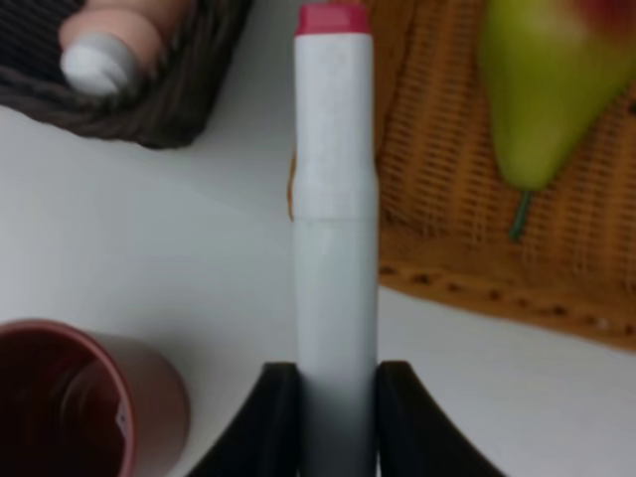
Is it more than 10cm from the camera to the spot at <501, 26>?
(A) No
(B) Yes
B

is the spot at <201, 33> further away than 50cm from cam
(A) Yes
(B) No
B

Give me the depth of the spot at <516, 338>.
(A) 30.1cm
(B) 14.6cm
A

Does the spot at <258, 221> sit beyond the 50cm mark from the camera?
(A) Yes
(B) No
B

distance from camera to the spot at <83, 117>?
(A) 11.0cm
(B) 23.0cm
B

